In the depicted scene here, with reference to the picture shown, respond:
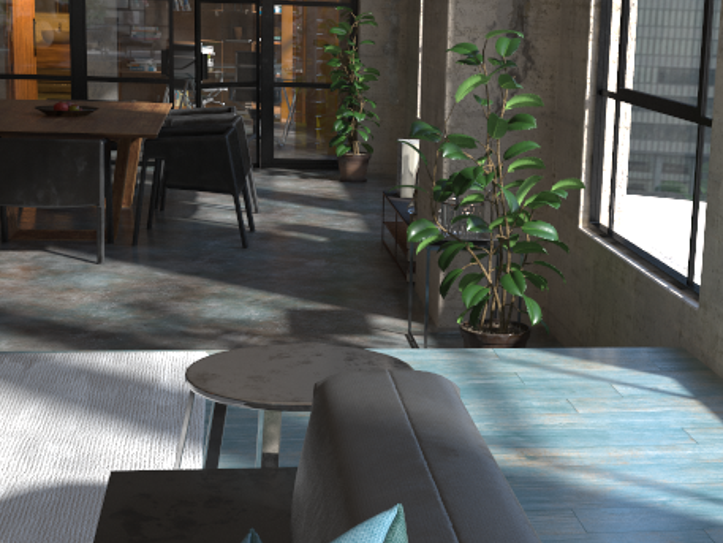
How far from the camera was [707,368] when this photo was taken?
4739mm

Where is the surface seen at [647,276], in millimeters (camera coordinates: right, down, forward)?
(1133, 18, 5482)

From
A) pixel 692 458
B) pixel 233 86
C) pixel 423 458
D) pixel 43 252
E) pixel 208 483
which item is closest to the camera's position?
pixel 423 458

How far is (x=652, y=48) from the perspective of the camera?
568 cm

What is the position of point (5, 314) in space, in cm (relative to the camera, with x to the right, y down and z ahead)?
(-180, 22, 734)

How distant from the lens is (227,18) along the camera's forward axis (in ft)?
42.7

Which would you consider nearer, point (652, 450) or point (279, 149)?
point (652, 450)

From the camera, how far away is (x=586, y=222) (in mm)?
6609

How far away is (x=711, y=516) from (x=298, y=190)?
29.4 ft

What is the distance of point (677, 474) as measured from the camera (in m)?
3.65

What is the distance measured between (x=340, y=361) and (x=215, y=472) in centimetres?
49

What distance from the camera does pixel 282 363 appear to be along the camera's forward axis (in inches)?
112

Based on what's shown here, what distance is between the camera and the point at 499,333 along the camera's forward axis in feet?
20.0

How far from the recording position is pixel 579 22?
660 centimetres

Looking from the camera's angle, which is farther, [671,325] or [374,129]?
[374,129]

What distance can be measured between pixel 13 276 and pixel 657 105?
4.23 metres

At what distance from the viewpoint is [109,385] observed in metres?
4.39

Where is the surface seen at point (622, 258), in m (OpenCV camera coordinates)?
(1.10, -0.05, 5.85)

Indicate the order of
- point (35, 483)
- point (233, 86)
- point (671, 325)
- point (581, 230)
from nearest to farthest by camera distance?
1. point (35, 483)
2. point (671, 325)
3. point (581, 230)
4. point (233, 86)

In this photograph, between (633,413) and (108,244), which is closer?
(633,413)

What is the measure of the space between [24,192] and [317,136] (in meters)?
5.24

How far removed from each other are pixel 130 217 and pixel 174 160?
137cm

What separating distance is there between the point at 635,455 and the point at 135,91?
10.2 meters
